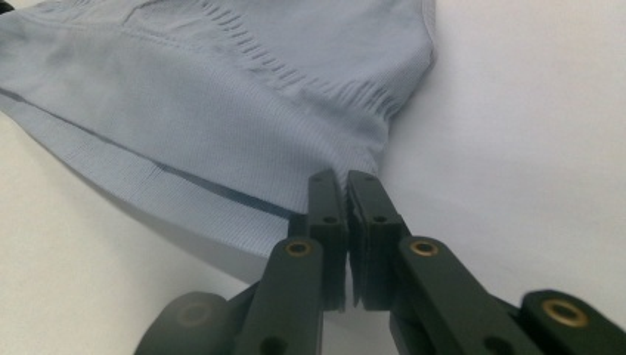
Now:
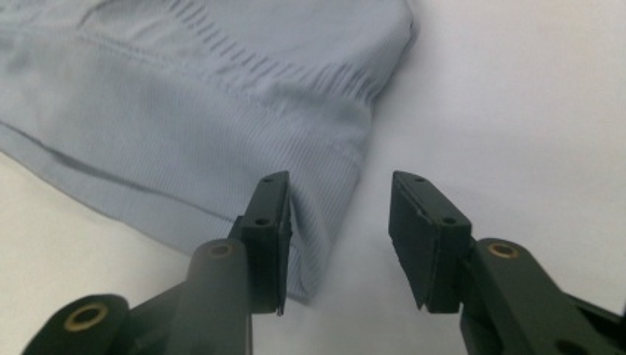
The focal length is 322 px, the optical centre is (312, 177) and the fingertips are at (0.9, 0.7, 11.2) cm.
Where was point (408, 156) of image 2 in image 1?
[421, 173]
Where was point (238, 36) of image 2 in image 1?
[269, 46]
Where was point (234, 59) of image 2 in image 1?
[265, 64]
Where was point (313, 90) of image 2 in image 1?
[337, 101]
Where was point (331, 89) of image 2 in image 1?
[353, 102]
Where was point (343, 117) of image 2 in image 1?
[362, 129]
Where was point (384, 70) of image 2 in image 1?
[404, 90]
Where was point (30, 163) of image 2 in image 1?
[57, 148]
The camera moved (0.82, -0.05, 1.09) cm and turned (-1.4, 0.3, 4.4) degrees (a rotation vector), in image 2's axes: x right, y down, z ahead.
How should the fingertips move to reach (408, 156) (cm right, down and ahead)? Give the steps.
Same point in image 1: (421, 173)
Lens distortion: small
Corrected for the turn = (421, 173) rotated by (1.4, -0.3, -4.4) degrees = (418, 157)
Parallax in x = 418 - 408 = 10 px
Pixels from centre = 418 - 312 = 106 px
Depth = (focal length · move right - pixels from centre · move ahead) / parallax = (322 · 0.82 - 106 · 1.09) / 10 = (264.04 - 115.54) / 10 = 148.5 / 10 = 14.8 cm
Right of the camera = (x - centre x) · depth / focal length = (408 - 312) · 14.8 / 322 = 4.4 cm
Down from the camera = (y - centre y) · depth / focal length = (156 - 177) · 14.8 / 322 = -1.0 cm
Offset = (right, down, depth) - fingertips = (4.4, -1.0, 14.8) - (0.9, 0.7, 11.2) = (3.5, -1.7, 3.6) cm
Is that point where the fingertips would close? no
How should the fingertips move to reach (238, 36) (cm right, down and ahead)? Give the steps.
Same point in image 1: (269, 46)
Lens distortion: small
Corrected for the turn = (269, 46) rotated by (1.4, -0.3, -4.4) degrees = (256, 40)
Parallax in x = 256 - 238 = 18 px
Pixels from centre = 256 - 312 = -56 px
Depth = (focal length · move right - pixels from centre · move ahead) / parallax = (322 · 0.82 - (-56) · 1.09) / 18 = (264.04 - (-61.04)) / 18 = 325.08 / 18 = 18.1 cm
Right of the camera = (x - centre x) · depth / focal length = (238 - 312) · 18.1 / 322 = -4.2 cm
Down from the camera = (y - centre y) · depth / focal length = (36 - 177) · 18.1 / 322 = -7.9 cm
Offset = (right, down, depth) - fingertips = (-4.2, -7.9, 18.1) - (0.9, 0.7, 11.2) = (-5.1, -8.6, 6.9) cm
Is that point where the fingertips would close? no
